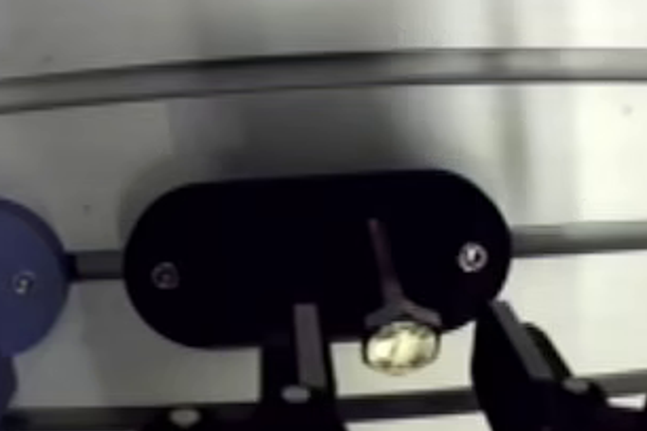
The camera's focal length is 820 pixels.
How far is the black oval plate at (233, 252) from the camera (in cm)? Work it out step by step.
Physical size ≈ 10.5 cm
Edges: (123, 271), (513, 247)
Apparent size = √((513 - 123)² + (271 - 247)²) = 391 px
Distance from the camera = focal length × physical size / apparent size = 820 × 10.5 / 391 = 22.0 cm
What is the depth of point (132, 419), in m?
0.246
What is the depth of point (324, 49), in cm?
20.3
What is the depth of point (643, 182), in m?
0.214
